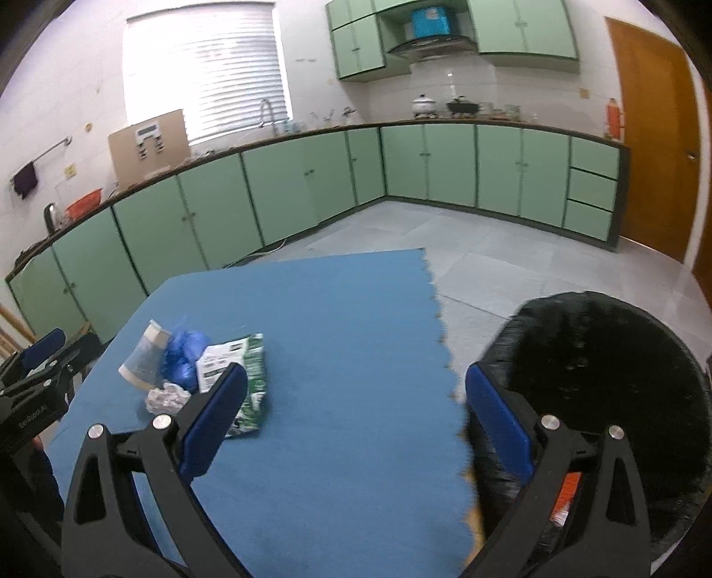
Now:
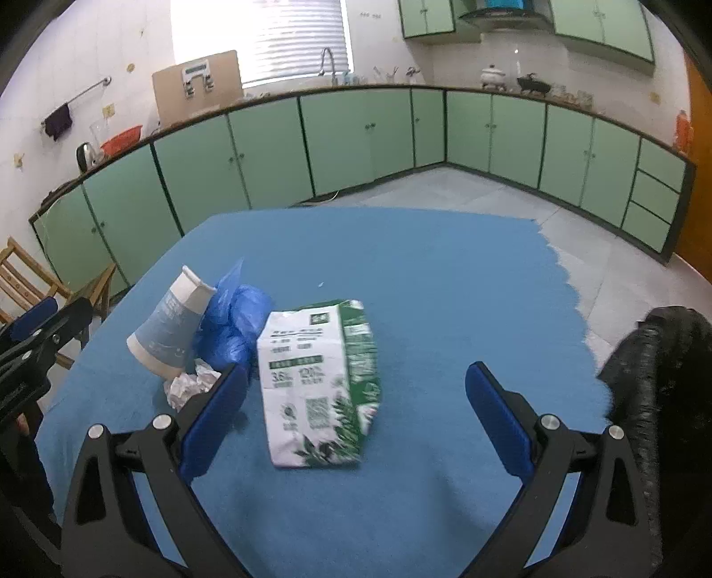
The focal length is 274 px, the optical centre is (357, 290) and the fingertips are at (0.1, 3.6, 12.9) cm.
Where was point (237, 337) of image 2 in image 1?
[187, 363]
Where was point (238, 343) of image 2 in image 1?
[188, 366]
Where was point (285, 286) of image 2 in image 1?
[220, 330]
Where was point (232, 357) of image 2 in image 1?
[185, 376]
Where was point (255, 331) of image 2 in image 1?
[197, 358]
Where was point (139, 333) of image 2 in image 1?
[127, 362]
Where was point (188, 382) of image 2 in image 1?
[158, 392]
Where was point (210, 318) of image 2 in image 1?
[170, 352]
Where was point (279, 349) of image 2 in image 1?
[208, 365]
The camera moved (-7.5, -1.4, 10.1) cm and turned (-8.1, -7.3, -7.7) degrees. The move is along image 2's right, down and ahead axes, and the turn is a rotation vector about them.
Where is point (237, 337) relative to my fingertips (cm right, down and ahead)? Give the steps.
In image 1: (187, 363)
Lens distortion: too large to triangulate
Estimated depth ≈ 18.1 cm
Right of the camera ≈ -8.7 cm
Down from the camera ≈ 3.4 cm
Offset = (right, down, depth) − fingertips = (-8.7, 3.4, 18.1) − (0.1, 3.6, 12.9) = (-8.8, -0.2, 5.2) cm
If I closed now, would that point be between the fingertips? no
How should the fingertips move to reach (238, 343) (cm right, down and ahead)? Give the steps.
In image 1: (188, 366)
Lens distortion: too large to triangulate
Estimated depth ≈ 17.9 cm
Right of the camera ≈ -8.5 cm
Down from the camera ≈ 3.7 cm
Offset = (right, down, depth) − fingertips = (-8.5, 3.7, 17.9) − (0.1, 3.6, 12.9) = (-8.6, 0.1, 5.0) cm
If I closed now, would that point be between the fingertips? no
